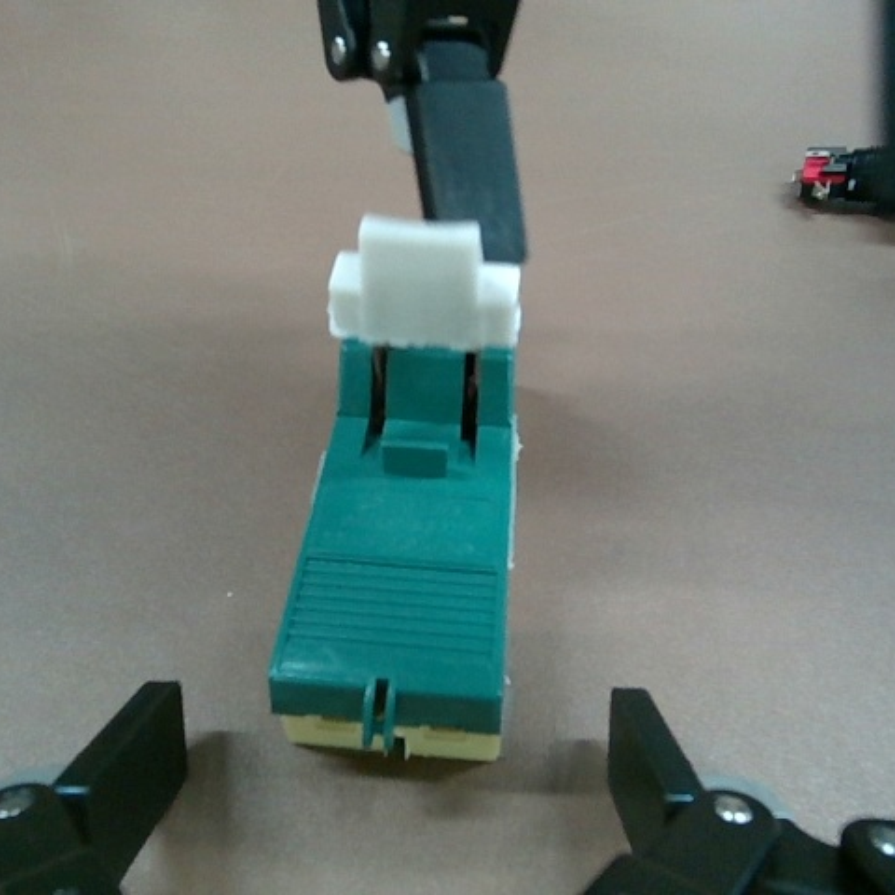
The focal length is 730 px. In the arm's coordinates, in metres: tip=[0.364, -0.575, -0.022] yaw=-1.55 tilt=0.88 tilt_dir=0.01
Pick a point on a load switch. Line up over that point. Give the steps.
Load switch: pixel (399, 541)
Spot straight below the gripper: (396, 728)
Error right in the picture ≈ 0.001 m
Error up in the picture ≈ 0.022 m
Picture right, in the arm's axes = (cos(yaw), sin(yaw)) = (cos(-1.55), sin(-1.55)) = (0.021, -1.000)
Picture up, in the arm's axes = (-sin(yaw), cos(yaw)) = (1.000, 0.021)
Move = error right × picture right + error up × picture up = 0.001 × (0.021, -1.000) + 0.022 × (1.000, 0.021) = (0.022, -0.001) m
Goal = tip + move = (0.364, -0.575) + (0.022, -0.001) = (0.386, -0.576) m
Distance to move = √(0.022² + (-0.001)²) = 0.022 m
Already lined up (within 0.02 m)? 0.022 ≥ 0.02, so no
